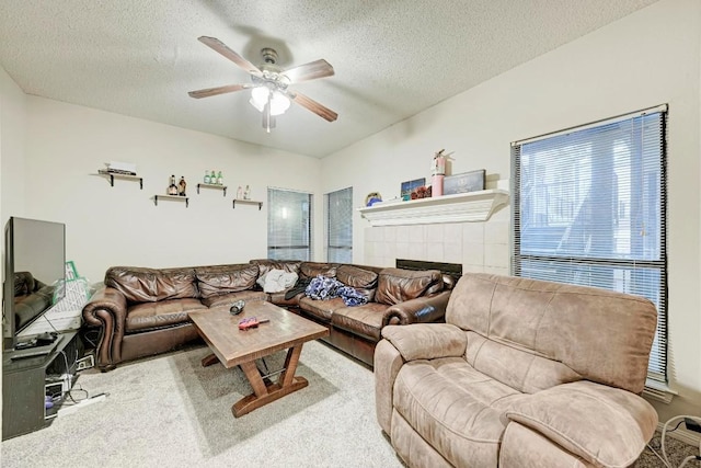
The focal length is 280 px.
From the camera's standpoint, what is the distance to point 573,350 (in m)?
1.47

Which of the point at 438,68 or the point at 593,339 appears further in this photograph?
the point at 438,68

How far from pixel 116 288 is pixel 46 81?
2165 mm

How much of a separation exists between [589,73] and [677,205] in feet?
3.69

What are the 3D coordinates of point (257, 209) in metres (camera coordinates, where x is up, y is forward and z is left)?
(0.39, 4.61, 1.52)

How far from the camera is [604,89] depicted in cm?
208

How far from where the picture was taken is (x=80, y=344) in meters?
2.62

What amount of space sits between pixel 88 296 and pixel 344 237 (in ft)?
10.7

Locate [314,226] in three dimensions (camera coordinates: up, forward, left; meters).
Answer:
(0.14, 5.24, 0.66)

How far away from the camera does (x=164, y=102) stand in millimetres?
3170

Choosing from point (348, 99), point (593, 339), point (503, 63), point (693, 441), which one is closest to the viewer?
point (593, 339)

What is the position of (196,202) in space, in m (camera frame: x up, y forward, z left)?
(0.46, 4.04, 2.21)

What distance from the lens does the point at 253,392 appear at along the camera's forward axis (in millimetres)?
2152

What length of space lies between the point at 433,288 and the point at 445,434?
64.3 inches

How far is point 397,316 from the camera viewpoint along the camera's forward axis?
91.7 inches

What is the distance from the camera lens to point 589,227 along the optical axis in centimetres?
216

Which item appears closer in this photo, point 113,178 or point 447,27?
point 447,27

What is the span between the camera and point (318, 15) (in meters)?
1.94

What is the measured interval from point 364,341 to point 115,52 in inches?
128

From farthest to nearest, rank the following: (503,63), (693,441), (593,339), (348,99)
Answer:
1. (348,99)
2. (503,63)
3. (693,441)
4. (593,339)

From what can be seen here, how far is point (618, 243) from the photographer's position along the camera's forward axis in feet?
6.63

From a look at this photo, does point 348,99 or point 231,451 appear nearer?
point 231,451

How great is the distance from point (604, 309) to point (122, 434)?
9.54 feet
